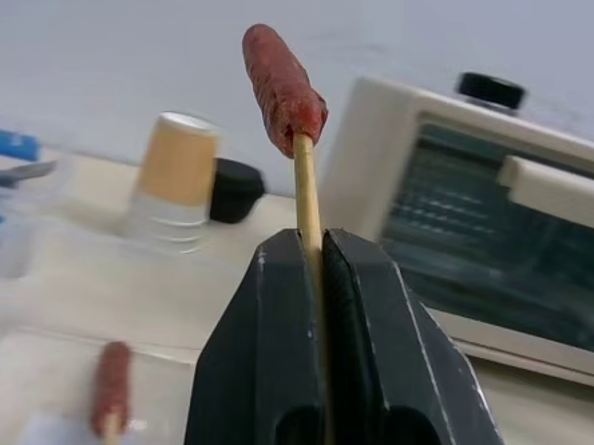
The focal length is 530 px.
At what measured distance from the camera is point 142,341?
305 millimetres

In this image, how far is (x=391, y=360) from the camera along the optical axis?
63mm

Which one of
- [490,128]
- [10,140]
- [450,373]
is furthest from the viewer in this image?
[10,140]

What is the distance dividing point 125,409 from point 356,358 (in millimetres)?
203

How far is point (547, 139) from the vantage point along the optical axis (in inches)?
13.90

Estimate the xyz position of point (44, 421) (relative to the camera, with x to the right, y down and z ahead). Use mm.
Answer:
(-113, 89, 231)

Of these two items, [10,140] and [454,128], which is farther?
[10,140]

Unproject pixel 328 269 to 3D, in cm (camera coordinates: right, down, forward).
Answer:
(0.5, 0.7, 8.3)

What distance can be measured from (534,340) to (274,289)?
0.374m

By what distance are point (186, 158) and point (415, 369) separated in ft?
1.264

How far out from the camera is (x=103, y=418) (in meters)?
0.229

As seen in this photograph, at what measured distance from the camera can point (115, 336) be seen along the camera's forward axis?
0.304 metres

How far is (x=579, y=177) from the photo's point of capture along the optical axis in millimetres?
351

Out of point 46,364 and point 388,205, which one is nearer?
point 46,364

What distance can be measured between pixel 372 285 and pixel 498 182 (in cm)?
31.9

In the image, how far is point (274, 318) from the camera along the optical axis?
0.217 feet

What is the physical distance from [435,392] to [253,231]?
1.575 ft

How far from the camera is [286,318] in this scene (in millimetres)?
66

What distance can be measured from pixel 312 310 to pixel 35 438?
20.7 cm

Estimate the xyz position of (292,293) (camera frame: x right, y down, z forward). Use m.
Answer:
(-0.001, 0.009, 0.071)

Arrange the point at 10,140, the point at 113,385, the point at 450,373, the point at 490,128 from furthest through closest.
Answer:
1. the point at 10,140
2. the point at 490,128
3. the point at 113,385
4. the point at 450,373

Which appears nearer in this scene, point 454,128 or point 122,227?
point 454,128

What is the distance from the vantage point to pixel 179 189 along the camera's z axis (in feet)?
1.419
